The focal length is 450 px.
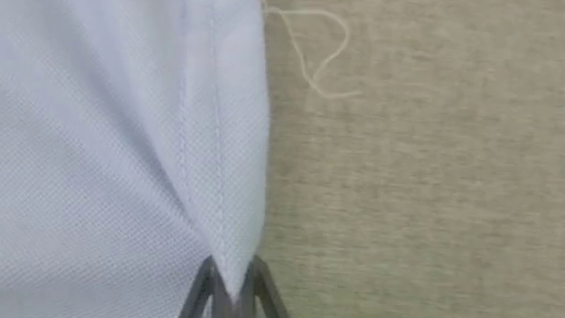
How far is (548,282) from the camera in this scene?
130mm

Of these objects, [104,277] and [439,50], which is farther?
[439,50]

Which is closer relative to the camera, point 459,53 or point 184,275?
point 184,275

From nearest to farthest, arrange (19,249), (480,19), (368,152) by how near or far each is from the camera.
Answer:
(19,249) → (368,152) → (480,19)

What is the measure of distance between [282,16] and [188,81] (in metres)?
0.04

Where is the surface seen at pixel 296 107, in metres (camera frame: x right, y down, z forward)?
(0.003, -0.014, 0.126)

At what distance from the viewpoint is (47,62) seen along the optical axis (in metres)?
0.11

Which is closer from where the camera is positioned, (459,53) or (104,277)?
(104,277)

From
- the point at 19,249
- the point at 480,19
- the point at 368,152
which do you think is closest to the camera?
the point at 19,249

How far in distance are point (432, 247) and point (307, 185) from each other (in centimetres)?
3.8

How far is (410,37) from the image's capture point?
14.0 cm

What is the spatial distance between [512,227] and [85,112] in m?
0.12

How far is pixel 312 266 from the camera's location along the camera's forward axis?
116 millimetres

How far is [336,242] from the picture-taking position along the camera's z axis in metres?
0.12

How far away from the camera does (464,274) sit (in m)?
0.12

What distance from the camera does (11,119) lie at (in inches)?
4.23

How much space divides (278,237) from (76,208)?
0.05m

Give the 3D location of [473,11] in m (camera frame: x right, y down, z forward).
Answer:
(0.058, -0.045, 0.148)

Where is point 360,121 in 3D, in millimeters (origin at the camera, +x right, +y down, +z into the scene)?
(21, -10, 129)

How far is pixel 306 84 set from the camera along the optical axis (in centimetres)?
12.8

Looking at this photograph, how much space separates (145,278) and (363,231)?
0.06 m

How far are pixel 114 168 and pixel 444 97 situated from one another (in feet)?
0.31

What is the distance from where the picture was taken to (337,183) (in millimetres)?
123
